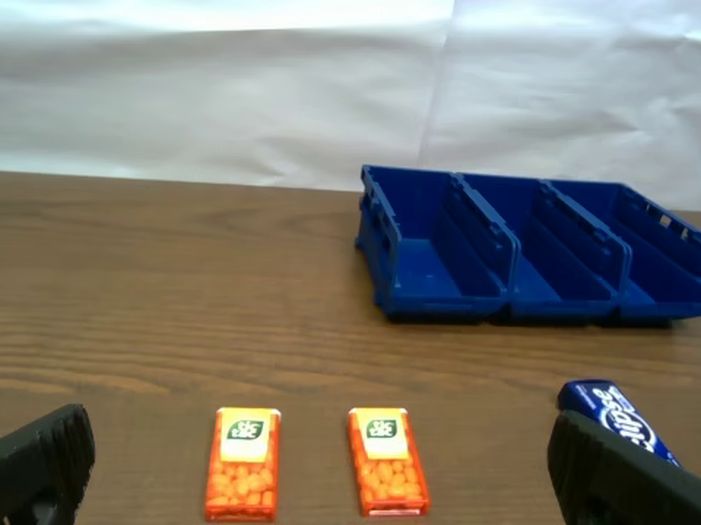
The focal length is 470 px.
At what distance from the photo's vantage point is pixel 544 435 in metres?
0.323

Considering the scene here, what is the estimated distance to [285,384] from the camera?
325mm

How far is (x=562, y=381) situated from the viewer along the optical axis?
0.373 meters

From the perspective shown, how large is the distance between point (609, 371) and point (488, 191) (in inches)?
8.38

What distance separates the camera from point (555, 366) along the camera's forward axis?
386 mm

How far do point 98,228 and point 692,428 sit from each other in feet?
1.748

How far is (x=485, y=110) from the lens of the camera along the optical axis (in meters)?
0.596

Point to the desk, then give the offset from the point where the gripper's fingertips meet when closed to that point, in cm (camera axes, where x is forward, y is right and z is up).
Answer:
[73,292], offset (27.8, -22.2, 1.1)

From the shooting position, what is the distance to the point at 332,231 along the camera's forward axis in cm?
53.2

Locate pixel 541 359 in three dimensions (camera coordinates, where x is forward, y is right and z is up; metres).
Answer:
(0.390, 0.151, -0.077)

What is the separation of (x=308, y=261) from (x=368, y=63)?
0.247 m

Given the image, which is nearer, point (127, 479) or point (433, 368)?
point (127, 479)

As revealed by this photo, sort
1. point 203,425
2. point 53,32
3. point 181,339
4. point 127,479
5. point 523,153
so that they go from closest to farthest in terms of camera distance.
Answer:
1. point 127,479
2. point 203,425
3. point 181,339
4. point 53,32
5. point 523,153

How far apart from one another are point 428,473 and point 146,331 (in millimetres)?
223

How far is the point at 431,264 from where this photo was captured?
1.606 feet

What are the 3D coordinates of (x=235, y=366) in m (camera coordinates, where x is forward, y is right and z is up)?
(0.333, -0.082, -0.075)

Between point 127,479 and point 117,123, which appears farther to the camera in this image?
point 117,123

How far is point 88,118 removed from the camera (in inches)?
20.90
